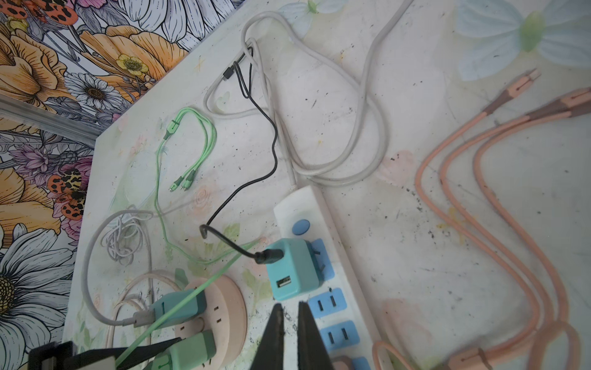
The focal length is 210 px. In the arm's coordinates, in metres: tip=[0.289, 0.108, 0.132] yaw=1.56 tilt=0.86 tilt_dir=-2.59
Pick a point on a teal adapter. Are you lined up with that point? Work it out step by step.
Teal adapter: at (294, 274)
Spot straight below the gripper: (347, 283)
Gap right in the image ≈ -0.025 m
Gap up in the image ≈ 0.010 m
Image right, in the arm's axes = (cos(yaw), sin(yaw)) = (cos(1.56), sin(1.56)) = (0.011, 1.000)
Image up, in the arm's axes = (-sin(yaw), cos(yaw)) = (-1.000, 0.011)
Move = gap right × image right + gap up × image up = -0.025 × (0.011, 1.000) + 0.010 × (-1.000, 0.011) = (-0.010, -0.025) m
Goal = tip + move = (0.289, 0.108) + (-0.010, -0.025) = (0.279, 0.083) m
Distance to move = √((-0.010)² + (-0.025)²) = 0.027 m
Lined up (within 0.02 m)? 0.027 ≥ 0.02, so no
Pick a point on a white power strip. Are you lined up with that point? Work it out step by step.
White power strip: at (349, 333)
Spot straight below the gripper: (347, 283)
Gap right in the image ≈ -0.001 m
Gap up in the image ≈ -0.035 m
Image right, in the arm's axes = (cos(yaw), sin(yaw)) = (cos(1.56), sin(1.56)) = (0.011, 1.000)
Image up, in the arm's axes = (-sin(yaw), cos(yaw)) = (-1.000, 0.011)
Move = gap right × image right + gap up × image up = -0.001 × (0.011, 1.000) + (-0.035) × (-1.000, 0.011) = (0.035, -0.001) m
Goal = tip + move = (0.289, 0.108) + (0.035, -0.001) = (0.324, 0.107) m
Distance to move = √(0.035² + (-0.001)²) = 0.035 m
Lined up (within 0.02 m)? 0.035 ≥ 0.02, so no
